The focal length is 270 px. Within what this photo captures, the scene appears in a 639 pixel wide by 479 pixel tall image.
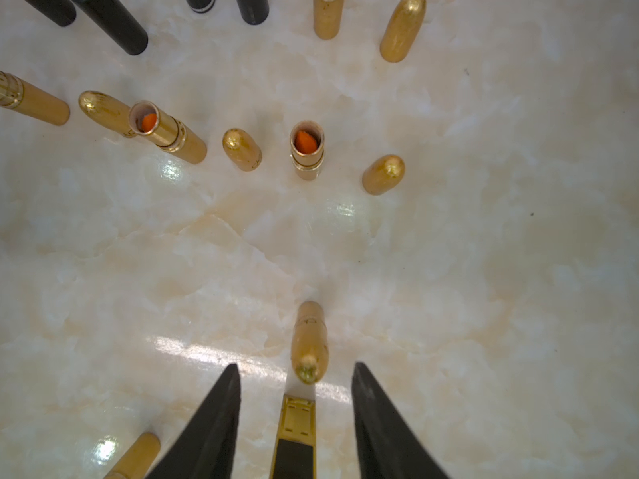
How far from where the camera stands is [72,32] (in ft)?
0.58

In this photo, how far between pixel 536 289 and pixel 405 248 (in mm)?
89

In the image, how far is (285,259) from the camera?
186 mm

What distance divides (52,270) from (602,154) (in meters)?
0.39

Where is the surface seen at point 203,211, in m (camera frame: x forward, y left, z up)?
(0.183, 0.083, 0.019)

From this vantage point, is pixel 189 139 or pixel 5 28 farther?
pixel 5 28

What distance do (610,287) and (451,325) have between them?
10.3 cm

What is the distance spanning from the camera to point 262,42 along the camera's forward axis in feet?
0.59

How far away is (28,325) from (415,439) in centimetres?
26.4

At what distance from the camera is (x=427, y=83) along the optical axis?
0.610 feet

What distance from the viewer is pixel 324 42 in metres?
0.18

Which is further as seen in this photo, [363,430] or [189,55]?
[189,55]

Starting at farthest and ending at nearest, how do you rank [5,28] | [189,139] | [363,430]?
1. [5,28]
2. [189,139]
3. [363,430]

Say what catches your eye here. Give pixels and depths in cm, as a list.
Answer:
- square gold-and-black lipstick (294, 431): 15.8 cm
- uncapped lipsticks (306, 149): 13.1 cm
- marble table (502, 270): 19.1 cm

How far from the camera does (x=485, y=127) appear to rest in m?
0.19

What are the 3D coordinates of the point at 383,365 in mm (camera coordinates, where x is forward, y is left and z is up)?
(190, -42, -80)

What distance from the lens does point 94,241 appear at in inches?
7.12

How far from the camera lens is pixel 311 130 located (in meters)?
0.13
